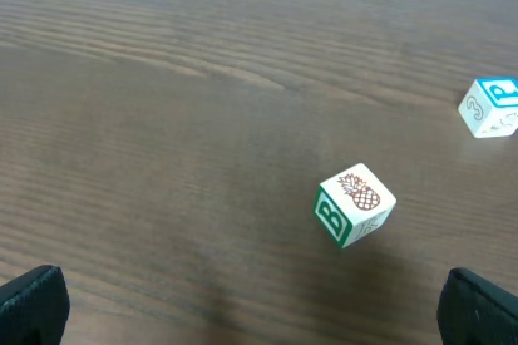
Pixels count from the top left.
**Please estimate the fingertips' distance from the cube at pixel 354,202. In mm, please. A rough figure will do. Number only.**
130

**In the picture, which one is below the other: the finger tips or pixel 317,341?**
pixel 317,341

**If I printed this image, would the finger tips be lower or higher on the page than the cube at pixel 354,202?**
lower

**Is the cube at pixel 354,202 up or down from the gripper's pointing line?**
down

